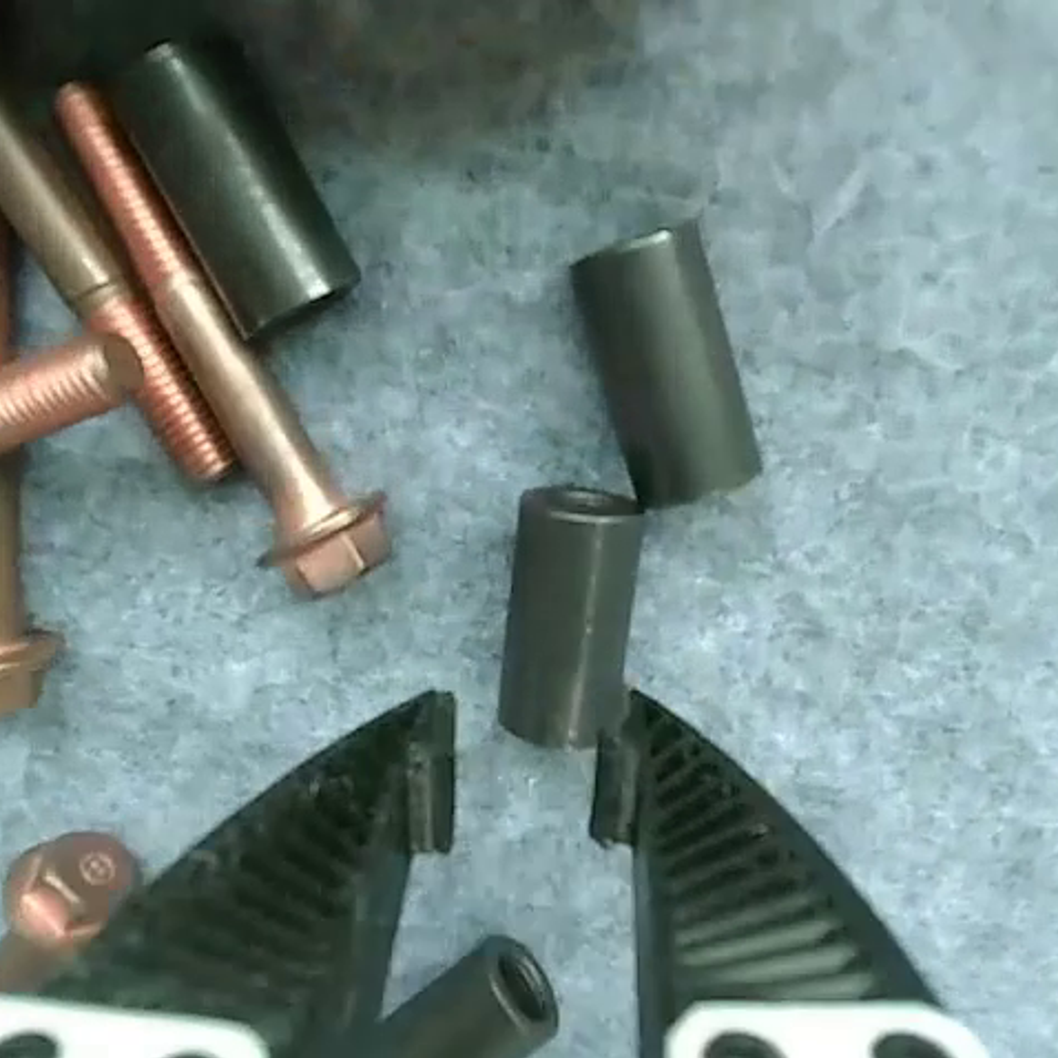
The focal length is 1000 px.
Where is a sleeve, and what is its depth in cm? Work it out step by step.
Pixel: (569, 614)
Opposite edges: (557, 747), (583, 488)
Size in pixels = √((583 − 557)² + (747 − 488)²) = 260 px
Real size ≈ 3.6 cm
Distance from the camera = focal length × real size ÷ size in pixels = 1000 × 3.6 ÷ 260 = 13.8 cm
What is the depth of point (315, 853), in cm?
9.7
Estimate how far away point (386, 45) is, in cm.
13.3
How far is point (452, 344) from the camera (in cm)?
14.1
